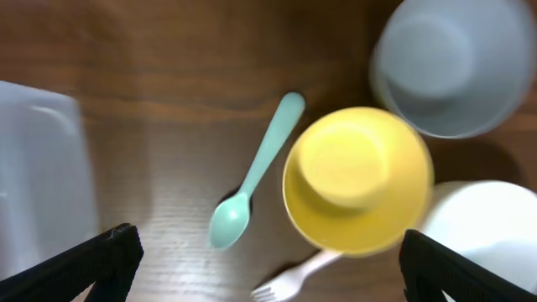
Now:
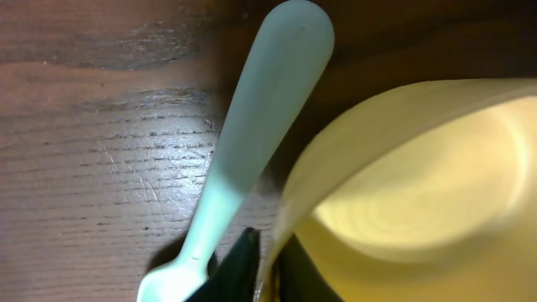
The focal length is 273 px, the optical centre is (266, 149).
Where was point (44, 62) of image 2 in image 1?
[209, 104]
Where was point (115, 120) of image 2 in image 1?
[227, 126]
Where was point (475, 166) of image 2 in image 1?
[363, 154]
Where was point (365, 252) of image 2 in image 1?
[323, 196]
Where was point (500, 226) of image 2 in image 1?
[380, 184]
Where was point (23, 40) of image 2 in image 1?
[206, 96]
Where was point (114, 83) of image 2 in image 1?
[231, 113]
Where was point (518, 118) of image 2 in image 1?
[373, 134]
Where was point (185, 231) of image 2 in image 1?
[243, 182]
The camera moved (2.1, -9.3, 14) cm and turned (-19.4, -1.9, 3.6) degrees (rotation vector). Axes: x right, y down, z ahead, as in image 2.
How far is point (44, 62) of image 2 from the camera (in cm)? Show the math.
Same point in image 1: (209, 104)
Lens distortion: small
With the camera's turn undone = (209, 104) rotated by (19.4, 1.9, -3.6) degrees = (206, 4)
Parallax in x = 206 - 44 = 162 px
Pixels from centre = 206 - 266 = -60 px
Depth = (focal length * move right - pixels from centre * move ahead) / parallax = (273 * 2.1 - (-60) * 14) / 162 = (573.3 - (-840)) / 162 = 1413.3 / 162 = 8.7 cm
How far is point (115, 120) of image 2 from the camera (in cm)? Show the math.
Same point in image 1: (227, 126)
Lens distortion: small
With the camera's turn undone = (227, 126) rotated by (19.4, 1.9, -3.6) degrees = (229, 29)
Parallax in x = 229 - 115 = 114 px
Pixels from centre = 229 - 266 = -37 px
Depth = (focal length * move right - pixels from centre * move ahead) / parallax = (273 * 2.1 - (-37) * 14) / 114 = (573.3 - (-518)) / 114 = 1091.3 / 114 = 9.6 cm
